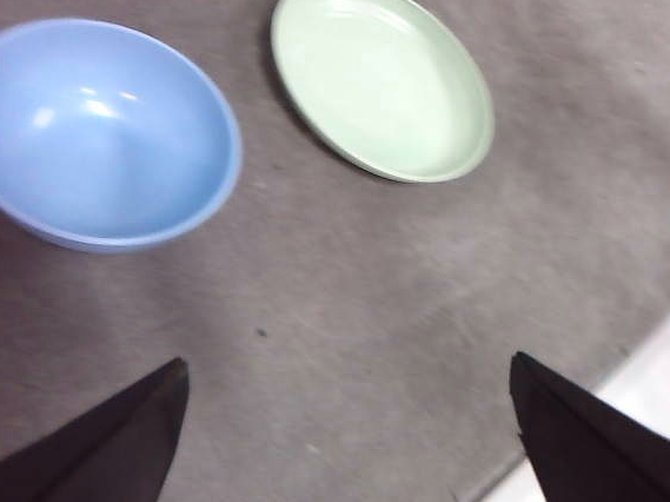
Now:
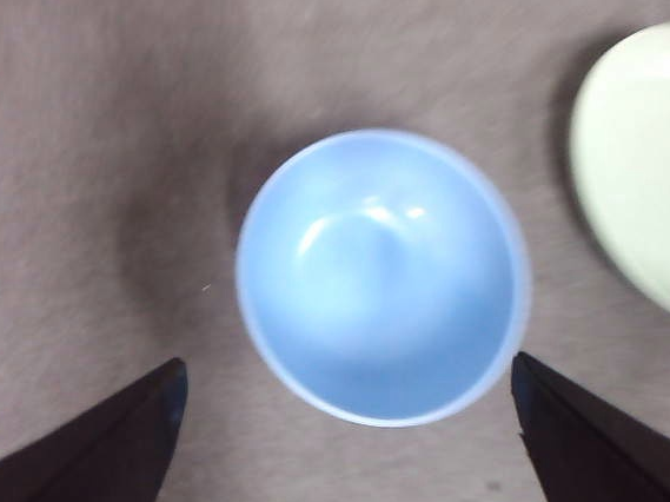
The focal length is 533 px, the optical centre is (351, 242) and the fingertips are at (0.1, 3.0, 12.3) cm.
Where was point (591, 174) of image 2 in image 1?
[293, 76]
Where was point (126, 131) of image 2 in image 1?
out of view
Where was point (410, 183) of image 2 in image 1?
[124, 70]
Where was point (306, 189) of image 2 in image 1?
[16, 77]
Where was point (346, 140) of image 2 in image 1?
[53, 27]
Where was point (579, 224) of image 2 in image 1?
[300, 126]
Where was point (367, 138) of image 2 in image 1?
[75, 25]
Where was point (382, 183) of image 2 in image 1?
[95, 73]
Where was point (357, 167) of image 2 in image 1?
[68, 57]
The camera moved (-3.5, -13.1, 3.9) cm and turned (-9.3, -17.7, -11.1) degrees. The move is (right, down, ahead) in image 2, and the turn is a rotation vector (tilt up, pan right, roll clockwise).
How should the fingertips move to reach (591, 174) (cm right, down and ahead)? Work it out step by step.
Match in image 1: (293, 76)
Lens distortion: small
Corrected for the turn = (293, 76) rotated by (9.3, 17.7, 11.1) degrees = (506, -23)
Disparity in y = -23 - 174 = -197 px
Pixels from centre = -23 - 242 = -265 px
Depth = (focal length * move down - pixels from centre * move ahead) / disparity = (533 * (-13.1) - (-265) * 3.9) / (-197) = (-6982.3 - (-1033.5)) / (-197) = -5948.8 / (-197) = 30.2 cm
Right of the camera = (x - centre x) * depth / focal length = (591 - 351) * 30.2 / 533 = 13.6 cm
Down from the camera = (y - centre y) * depth / focal length = (174 - 242) * 30.2 / 533 = -3.9 cm
From the fingertips = (right, down, depth) - fingertips = (13.6, -3.9, 30.2) - (0.1, 3.0, 12.3) = (13.5, -6.9, 17.9) cm
Between the fingers? no
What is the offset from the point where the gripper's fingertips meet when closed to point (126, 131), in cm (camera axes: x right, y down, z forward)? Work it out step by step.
Match in image 1: out of view, so can't triangulate
Estimated depth ~ 27.9 cm
Right of the camera = (x - centre x) * depth / focal length = (126 - 351) * 27.9 / 533 = -11.8 cm
Down from the camera = (y - centre y) * depth / focal length = (131 - 242) * 27.9 / 533 = -5.8 cm
From the fingertips = (right, down, depth) - fingertips = (-11.8, -5.8, 27.9) - (0.1, 3.0, 12.3) = (-11.9, -8.8, 15.6) cm
Between the fingers? no
